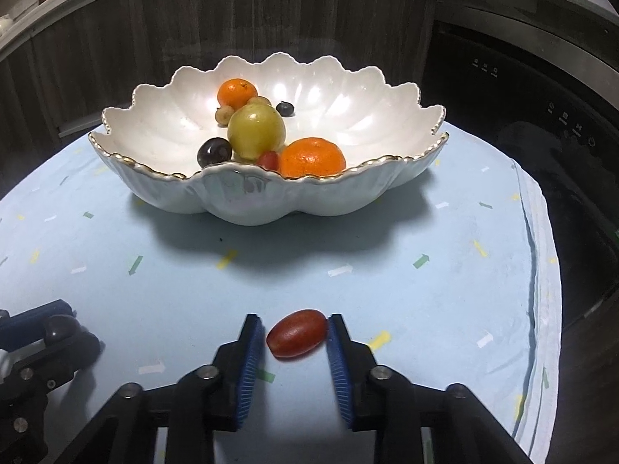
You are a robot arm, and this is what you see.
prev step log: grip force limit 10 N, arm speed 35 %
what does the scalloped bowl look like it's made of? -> Glazed ceramic or porcelain
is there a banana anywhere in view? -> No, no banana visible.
Judging by the image, how wide do you think the red tomato at 296,333 is? In millimeters, please. -> 20 mm
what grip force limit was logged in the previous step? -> 10 N
Length of the red tomato at 296,333? In millimeters, please. -> 29 mm
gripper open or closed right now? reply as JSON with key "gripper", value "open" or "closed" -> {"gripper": "open"}
